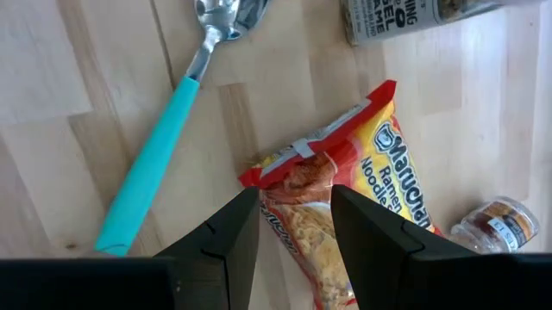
How far off are the gripper fingertips from the jar at (497, 228)? A rough figure will do.
Answer:
0.21 m
